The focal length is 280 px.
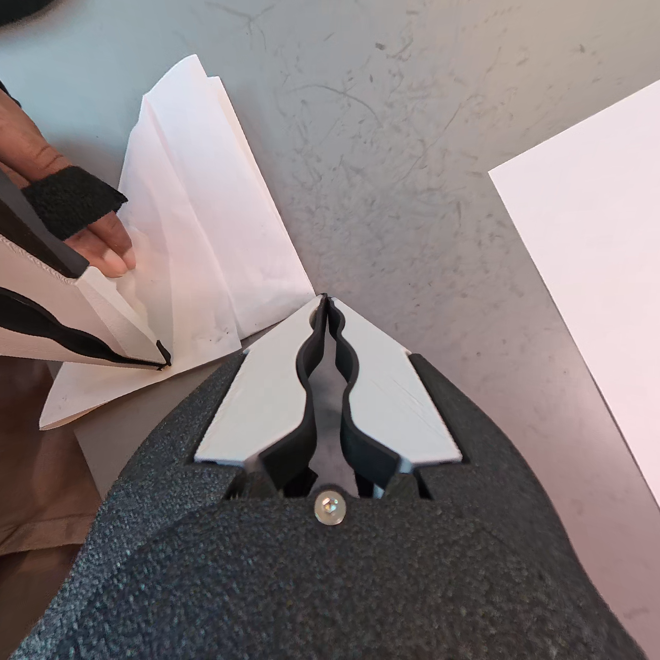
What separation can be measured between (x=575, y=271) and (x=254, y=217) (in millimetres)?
169

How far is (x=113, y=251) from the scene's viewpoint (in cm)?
15.5

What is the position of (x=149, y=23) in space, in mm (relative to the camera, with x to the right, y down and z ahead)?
(-105, -178, 161)

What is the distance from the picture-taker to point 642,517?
13.7 centimetres

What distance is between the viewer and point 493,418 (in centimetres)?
14.5

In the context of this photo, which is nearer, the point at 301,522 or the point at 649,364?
the point at 301,522

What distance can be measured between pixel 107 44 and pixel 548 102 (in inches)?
9.76

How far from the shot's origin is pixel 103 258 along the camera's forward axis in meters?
0.149

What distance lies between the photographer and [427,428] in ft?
0.234

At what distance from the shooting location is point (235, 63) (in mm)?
155

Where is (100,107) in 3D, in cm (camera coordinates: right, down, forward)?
(-13.8, -13.5, 16.7)

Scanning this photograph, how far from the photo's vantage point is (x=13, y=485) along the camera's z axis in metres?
0.190

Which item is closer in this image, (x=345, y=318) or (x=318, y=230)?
(x=345, y=318)

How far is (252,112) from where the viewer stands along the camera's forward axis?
0.155 m

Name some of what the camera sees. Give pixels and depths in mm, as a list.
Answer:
- scratched grey tabletop (410, 150): 145 mm
- plain white sheet (589, 232): 135 mm

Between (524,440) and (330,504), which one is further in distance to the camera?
(524,440)

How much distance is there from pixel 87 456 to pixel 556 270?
29.3cm

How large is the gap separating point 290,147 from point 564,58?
0.140m
